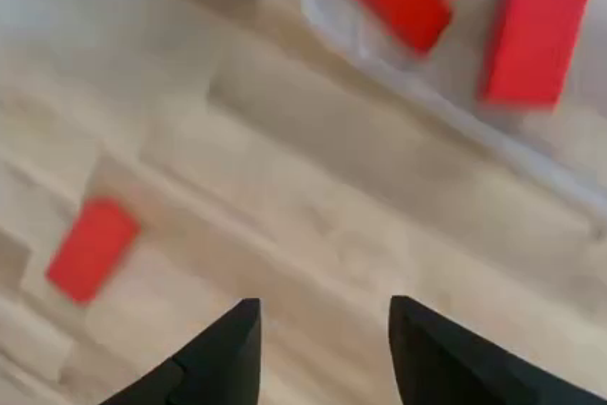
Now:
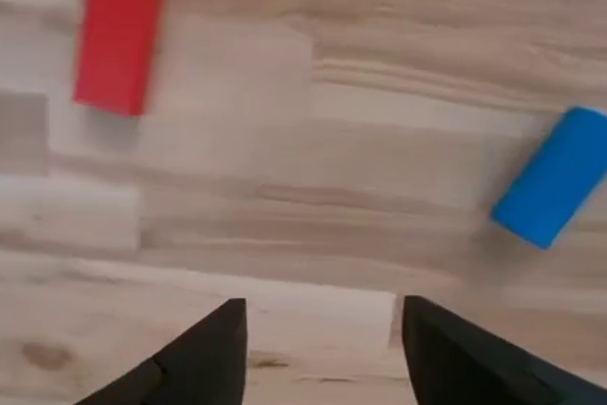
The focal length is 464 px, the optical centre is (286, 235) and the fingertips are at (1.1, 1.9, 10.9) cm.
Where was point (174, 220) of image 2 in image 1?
[90, 377]
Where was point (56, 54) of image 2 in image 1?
[50, 228]
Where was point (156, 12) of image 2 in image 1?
[131, 238]
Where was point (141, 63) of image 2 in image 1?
[106, 267]
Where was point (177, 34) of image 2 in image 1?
[138, 260]
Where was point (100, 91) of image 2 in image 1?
[65, 281]
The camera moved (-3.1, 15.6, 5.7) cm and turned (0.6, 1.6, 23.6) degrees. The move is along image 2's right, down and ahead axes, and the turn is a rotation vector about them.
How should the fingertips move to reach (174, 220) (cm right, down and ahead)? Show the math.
Same point in image 1: (90, 377)
Lens distortion: small
With the camera's turn undone = (90, 377) rotated by (-0.6, -1.6, -23.6) degrees = (150, 454)
Parallax in y = 454 − 220 = 234 px
Pixels from centre = 454 − 235 = 219 px
Depth = (focal length × move down − pixels from centre × move ahead) / parallax = (464 × 15.6 − 219 × 5.7) / 234 = (7238.4 − 1248.3) / 234 = 5990.1 / 234 = 25.6 cm
Right of the camera = (x − centre x) × depth / focal length = (174 − 286) × 25.6 / 464 = -6.2 cm
Down from the camera = (y − centre y) × depth / focal length = (220 − 235) × 25.6 / 464 = -0.8 cm
From the fingertips = (right, down, depth) − fingertips = (-6.2, -0.8, 25.6) − (1.1, 1.9, 10.9) = (-7.3, -2.7, 14.7) cm
Between the fingers? no
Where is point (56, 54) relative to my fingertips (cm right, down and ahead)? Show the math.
Same point in image 1: (50, 228)
Lens distortion: small
With the camera's turn undone = (50, 228) rotated by (-0.6, -1.6, -23.6) degrees = (52, 332)
Parallax in y = 332 − 54 = 278 px
Pixels from centre = 332 − 235 = 97 px
Depth = (focal length × move down − pixels from centre × move ahead) / parallax = (464 × 15.6 − 97 × 5.7) / 278 = (7238.4 − 552.9) / 278 = 6685.5 / 278 = 24.0 cm
Right of the camera ≈ -12.0 cm
Down from the camera ≈ -9.5 cm
From the fingertips = (right, down, depth) − fingertips = (-12.0, -9.5, 24.0) − (1.1, 1.9, 10.9) = (-13.1, -11.4, 13.1) cm
Between the fingers? no
